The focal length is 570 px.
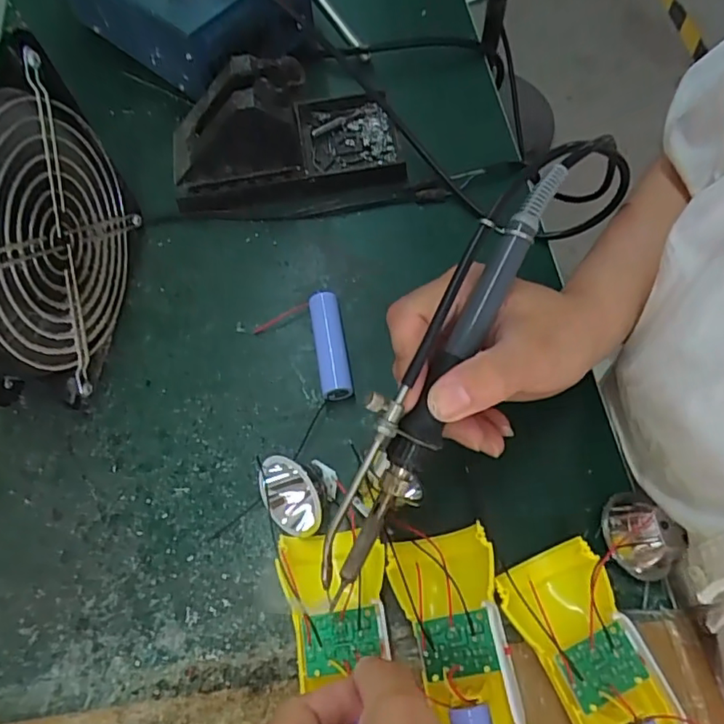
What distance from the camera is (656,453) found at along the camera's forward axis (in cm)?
26.6

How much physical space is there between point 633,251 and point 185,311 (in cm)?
25.8

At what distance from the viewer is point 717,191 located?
227 mm

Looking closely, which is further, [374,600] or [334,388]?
[334,388]

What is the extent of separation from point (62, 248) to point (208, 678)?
22.2 centimetres

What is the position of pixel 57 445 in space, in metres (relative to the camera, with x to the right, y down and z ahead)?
(-0.172, 0.047, 0.323)

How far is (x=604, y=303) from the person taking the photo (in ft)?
0.912

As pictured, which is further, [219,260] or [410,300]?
[219,260]

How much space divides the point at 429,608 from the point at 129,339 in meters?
0.233

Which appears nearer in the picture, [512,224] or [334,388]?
[512,224]

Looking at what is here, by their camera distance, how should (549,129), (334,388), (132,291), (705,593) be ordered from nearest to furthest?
(705,593) → (334,388) → (132,291) → (549,129)

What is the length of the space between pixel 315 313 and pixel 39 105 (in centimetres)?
16.9

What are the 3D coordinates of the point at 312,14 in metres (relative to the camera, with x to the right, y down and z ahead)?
(-0.032, -0.222, 0.367)

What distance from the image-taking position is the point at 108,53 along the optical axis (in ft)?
1.315

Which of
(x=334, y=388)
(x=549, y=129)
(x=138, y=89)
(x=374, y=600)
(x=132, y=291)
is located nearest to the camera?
(x=374, y=600)

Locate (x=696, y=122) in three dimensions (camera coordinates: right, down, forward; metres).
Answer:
(0.168, -0.120, 0.288)

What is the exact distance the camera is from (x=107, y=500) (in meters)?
0.312

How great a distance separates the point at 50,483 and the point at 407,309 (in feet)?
0.726

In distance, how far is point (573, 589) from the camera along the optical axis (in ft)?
0.926

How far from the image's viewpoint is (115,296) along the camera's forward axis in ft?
1.138

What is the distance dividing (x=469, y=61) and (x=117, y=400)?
13.37 inches

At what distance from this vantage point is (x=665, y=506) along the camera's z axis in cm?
26.7

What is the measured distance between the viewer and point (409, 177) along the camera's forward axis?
1.251 ft
